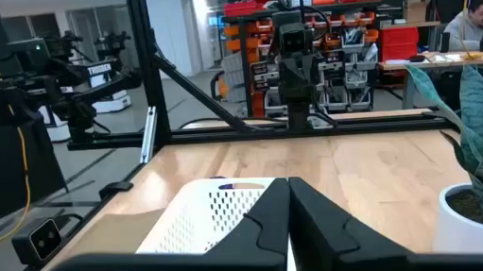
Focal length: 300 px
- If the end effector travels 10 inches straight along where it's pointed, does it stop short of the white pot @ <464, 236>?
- no
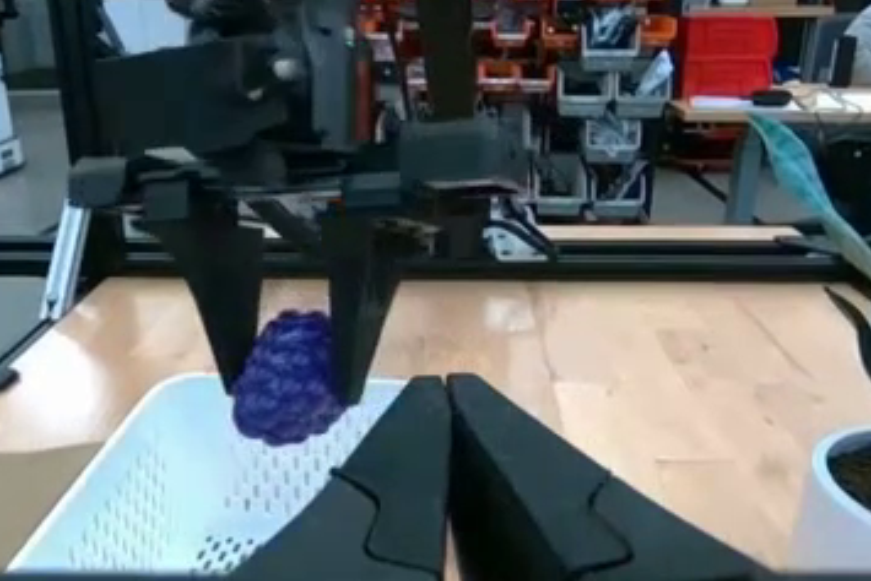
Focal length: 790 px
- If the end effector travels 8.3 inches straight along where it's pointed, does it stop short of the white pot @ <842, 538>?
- no
